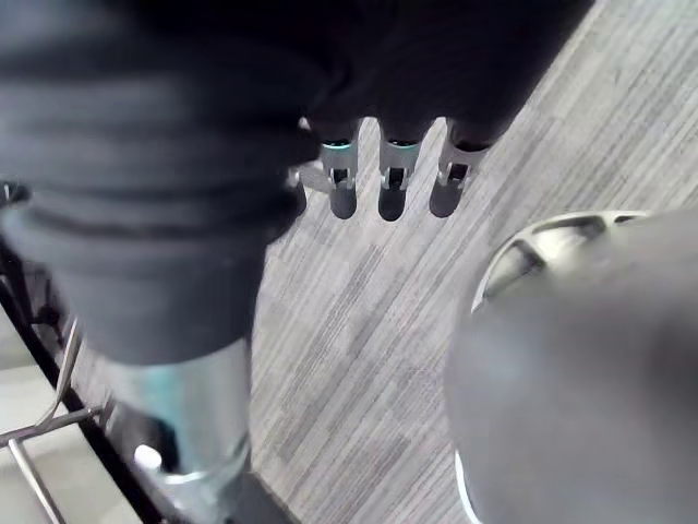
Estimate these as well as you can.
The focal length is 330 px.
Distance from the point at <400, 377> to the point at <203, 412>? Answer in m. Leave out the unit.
0.579
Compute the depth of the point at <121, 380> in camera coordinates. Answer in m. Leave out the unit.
0.062
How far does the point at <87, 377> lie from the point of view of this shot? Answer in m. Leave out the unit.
0.957
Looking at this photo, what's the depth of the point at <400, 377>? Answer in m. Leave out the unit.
0.605
